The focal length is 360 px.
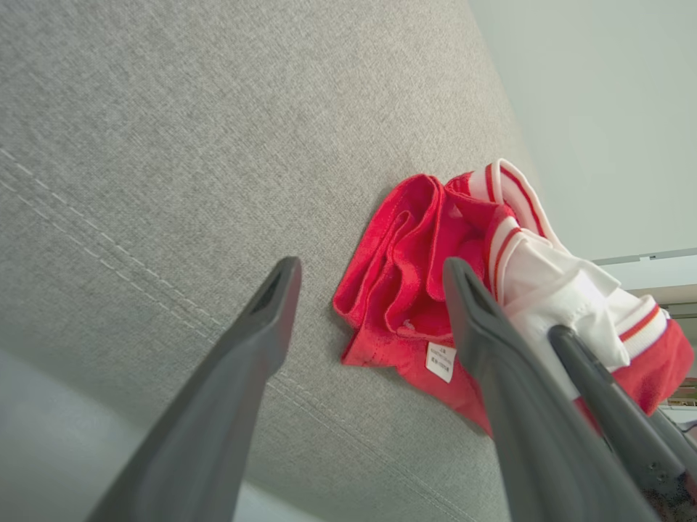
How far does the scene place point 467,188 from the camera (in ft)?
0.607

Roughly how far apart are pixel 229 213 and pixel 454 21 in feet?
0.895

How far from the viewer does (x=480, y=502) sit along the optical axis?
11.39 inches

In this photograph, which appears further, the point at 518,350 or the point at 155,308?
the point at 155,308

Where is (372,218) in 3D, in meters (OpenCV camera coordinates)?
(0.013, -0.022, 0.187)

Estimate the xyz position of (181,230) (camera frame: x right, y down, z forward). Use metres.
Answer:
(-0.064, -0.012, 0.136)

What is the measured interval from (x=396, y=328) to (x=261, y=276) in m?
0.072

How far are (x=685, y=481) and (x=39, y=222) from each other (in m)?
0.257

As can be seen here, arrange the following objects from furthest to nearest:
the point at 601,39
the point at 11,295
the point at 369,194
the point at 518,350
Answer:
the point at 601,39
the point at 369,194
the point at 11,295
the point at 518,350

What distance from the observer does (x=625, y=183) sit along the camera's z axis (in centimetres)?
71.8

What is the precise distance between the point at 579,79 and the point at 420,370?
2.218ft

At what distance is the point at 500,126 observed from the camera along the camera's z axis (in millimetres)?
337

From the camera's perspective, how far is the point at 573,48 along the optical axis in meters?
0.574

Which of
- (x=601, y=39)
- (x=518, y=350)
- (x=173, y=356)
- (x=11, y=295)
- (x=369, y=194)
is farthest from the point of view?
(x=601, y=39)

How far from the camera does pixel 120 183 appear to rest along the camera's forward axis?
0.404 ft

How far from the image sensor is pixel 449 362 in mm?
219

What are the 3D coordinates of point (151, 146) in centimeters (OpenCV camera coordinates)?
(-7.1, -4.1, 12.7)

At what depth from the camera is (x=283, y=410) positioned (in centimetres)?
17.9

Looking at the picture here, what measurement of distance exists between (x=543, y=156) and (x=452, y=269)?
2.563ft

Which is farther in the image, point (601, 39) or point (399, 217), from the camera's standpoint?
point (601, 39)

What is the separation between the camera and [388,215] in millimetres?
192

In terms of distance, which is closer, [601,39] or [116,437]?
[116,437]

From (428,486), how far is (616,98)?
28.46 inches
